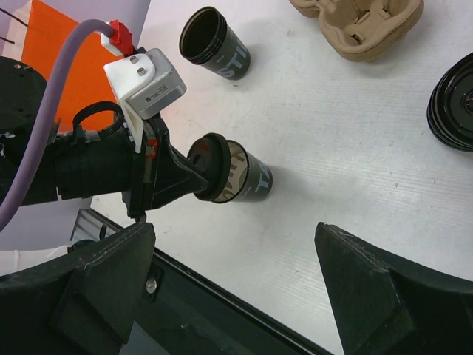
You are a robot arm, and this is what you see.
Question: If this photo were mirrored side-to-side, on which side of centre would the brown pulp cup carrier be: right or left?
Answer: left

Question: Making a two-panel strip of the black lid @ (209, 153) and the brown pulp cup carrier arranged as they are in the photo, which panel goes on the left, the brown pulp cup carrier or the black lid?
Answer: the black lid

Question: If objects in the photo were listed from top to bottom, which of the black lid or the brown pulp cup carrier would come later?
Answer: the black lid

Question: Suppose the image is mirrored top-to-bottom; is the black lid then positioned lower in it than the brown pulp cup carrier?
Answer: no

